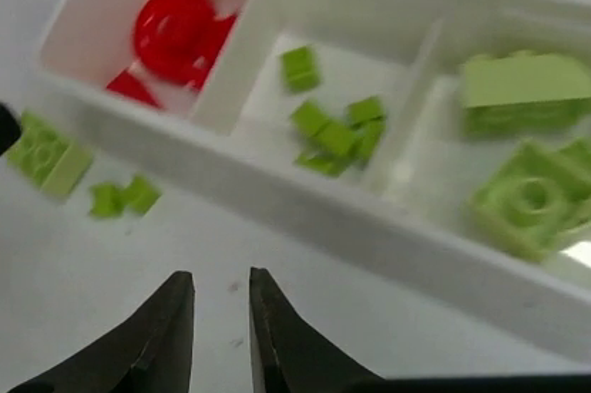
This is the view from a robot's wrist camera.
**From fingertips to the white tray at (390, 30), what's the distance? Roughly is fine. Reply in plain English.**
Around 163 millimeters, I'd say.

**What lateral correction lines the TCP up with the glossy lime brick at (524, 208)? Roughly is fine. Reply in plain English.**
103 millimeters to the right to line up with the glossy lime brick at (524, 208).

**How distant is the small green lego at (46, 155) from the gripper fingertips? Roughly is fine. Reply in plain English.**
About 206 millimeters.

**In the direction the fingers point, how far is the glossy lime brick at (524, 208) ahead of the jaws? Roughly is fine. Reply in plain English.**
Close to 42 millimeters.

